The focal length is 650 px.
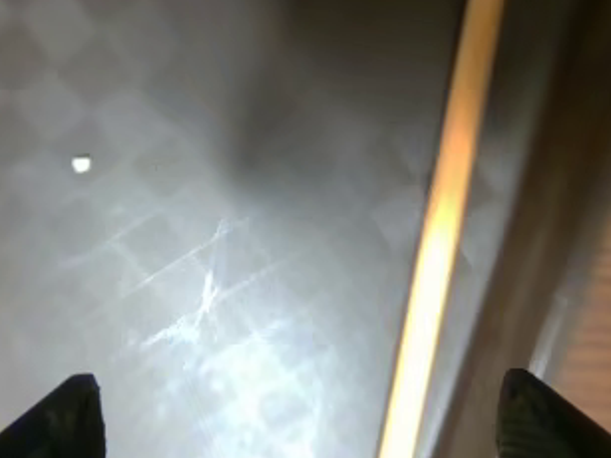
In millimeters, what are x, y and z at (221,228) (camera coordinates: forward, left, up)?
(146, 19, 0)

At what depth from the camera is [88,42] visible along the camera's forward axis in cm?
13.3

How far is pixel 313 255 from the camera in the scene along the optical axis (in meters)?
0.147

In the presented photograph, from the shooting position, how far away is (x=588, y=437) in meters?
0.074

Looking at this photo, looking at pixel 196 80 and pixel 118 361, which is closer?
pixel 196 80

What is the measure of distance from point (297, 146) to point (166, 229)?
3.6 cm

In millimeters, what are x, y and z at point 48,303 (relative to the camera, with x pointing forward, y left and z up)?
(154, 61, -17)

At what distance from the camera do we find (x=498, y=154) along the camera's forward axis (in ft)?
0.450

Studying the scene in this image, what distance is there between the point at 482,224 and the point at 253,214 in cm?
5.1

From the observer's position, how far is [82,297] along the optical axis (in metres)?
0.153

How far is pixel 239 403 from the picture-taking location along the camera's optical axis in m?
0.161

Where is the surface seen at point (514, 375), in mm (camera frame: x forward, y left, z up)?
(93, -30, -21)

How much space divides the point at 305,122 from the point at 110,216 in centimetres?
4.9

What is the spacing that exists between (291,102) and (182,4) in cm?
3.0

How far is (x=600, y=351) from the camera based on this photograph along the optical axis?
6.08 inches

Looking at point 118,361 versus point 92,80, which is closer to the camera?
point 92,80

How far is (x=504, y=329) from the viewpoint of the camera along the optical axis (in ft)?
0.493

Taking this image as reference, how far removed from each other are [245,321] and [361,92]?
59 mm

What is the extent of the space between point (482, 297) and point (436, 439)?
0.128ft

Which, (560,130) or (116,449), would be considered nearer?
(560,130)

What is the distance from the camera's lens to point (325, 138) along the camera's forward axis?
13.8 centimetres
